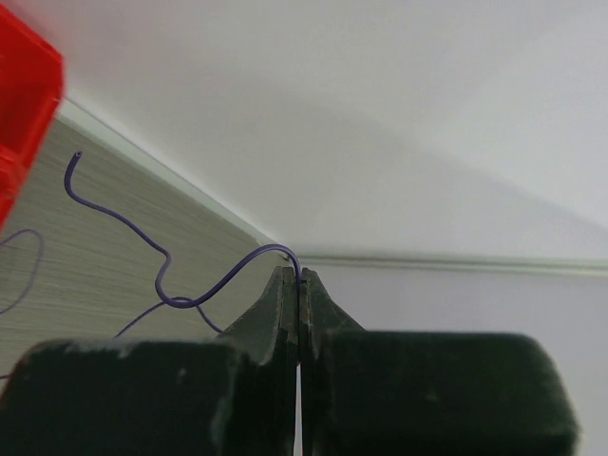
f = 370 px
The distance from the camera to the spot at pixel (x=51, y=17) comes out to 34 centimeters.
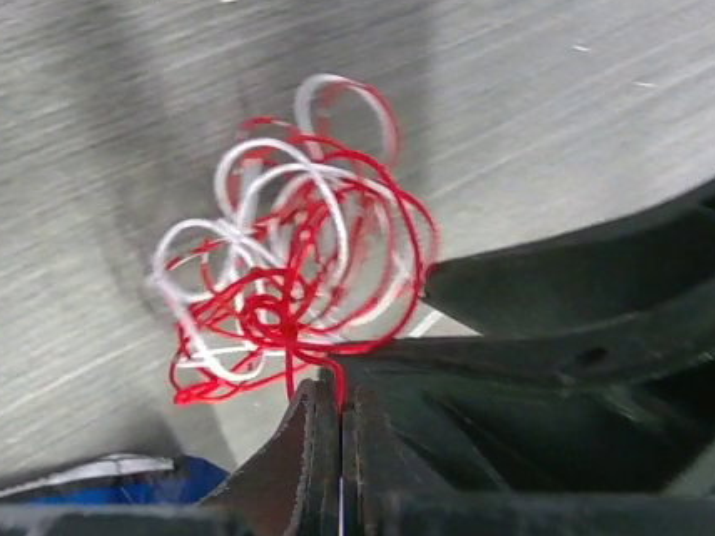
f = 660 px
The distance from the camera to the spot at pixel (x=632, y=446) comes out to 12 centimeters.
